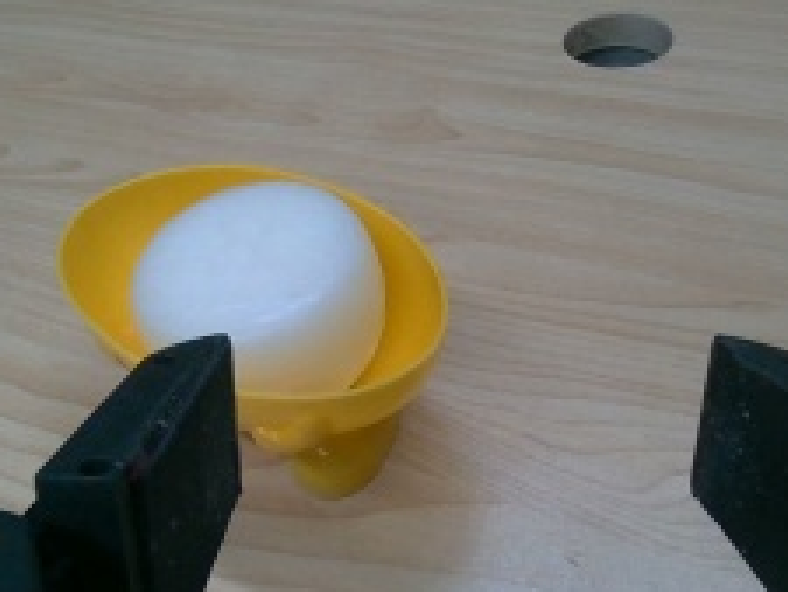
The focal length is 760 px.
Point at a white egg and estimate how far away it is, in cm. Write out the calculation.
Position in the image: (260, 267)
Endpoints: (134, 287), (383, 287)
Apparent span = 383 − 134 = 249 px
True span ≈ 6.5 cm
Distance = focal length × true span / apparent span = 760 × 6.5 / 249 = 19.8 cm
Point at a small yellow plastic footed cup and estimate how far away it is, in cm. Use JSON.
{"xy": [330, 429], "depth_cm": 18.6}
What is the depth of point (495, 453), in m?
0.22
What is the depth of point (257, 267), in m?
0.19
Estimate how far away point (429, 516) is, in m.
0.21
